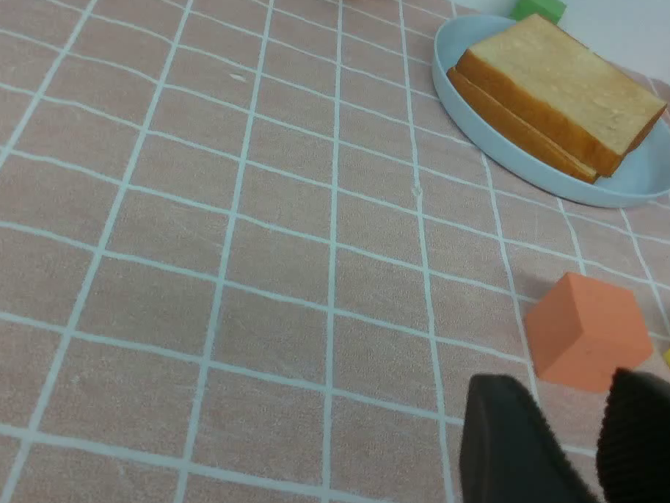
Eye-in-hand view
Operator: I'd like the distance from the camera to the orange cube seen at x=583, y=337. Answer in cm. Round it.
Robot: Around 29 centimeters
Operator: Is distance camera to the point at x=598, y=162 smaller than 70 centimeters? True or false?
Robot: True
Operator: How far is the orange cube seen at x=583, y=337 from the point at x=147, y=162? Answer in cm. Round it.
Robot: Around 22 centimeters
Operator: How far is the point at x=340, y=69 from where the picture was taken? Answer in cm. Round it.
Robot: Around 45 centimeters
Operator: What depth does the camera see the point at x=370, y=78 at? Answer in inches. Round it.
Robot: Around 18 inches
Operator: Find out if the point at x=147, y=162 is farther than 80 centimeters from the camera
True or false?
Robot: False
